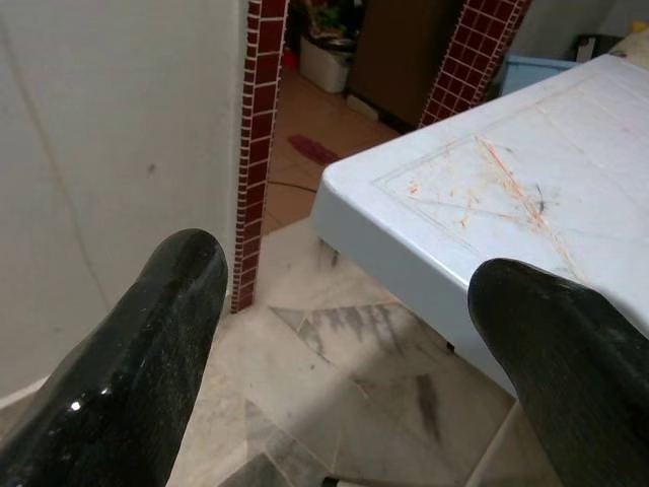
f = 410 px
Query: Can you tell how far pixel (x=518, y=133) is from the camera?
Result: 15.8 in or so.
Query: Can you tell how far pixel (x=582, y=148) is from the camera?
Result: 16.1 in or so.
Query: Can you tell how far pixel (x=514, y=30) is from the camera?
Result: 47.5 in or so.
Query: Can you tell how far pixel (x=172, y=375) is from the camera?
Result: 2.7 in or so.
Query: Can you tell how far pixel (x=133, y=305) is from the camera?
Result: 2.7 in or so.
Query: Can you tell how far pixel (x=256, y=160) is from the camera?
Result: 30.3 in or so.
